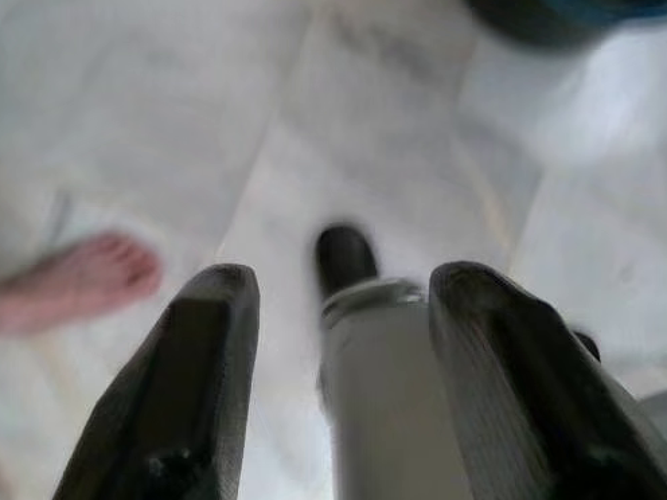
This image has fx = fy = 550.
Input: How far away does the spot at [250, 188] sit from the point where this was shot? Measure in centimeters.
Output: 65.9 centimeters
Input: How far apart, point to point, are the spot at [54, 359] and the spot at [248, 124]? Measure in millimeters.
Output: 366 millimeters
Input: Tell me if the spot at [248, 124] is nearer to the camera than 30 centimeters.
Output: nope
